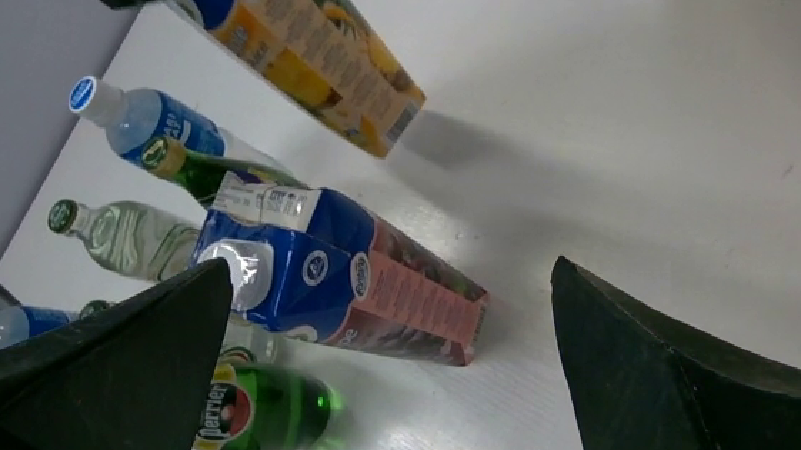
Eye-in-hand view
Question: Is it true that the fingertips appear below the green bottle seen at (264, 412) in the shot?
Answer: No.

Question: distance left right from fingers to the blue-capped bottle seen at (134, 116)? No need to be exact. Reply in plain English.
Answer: 201mm left to line up with the blue-capped bottle seen at (134, 116).

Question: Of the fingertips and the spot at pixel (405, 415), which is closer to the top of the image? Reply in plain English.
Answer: The fingertips are nearer the top of the image than the spot at pixel (405, 415).

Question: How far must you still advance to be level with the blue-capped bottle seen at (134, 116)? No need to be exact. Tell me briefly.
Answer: 234mm from the fingertips.

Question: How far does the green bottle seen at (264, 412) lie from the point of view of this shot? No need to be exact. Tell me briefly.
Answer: Depth: 387mm.

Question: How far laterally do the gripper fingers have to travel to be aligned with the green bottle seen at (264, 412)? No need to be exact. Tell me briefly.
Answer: About 94mm left.

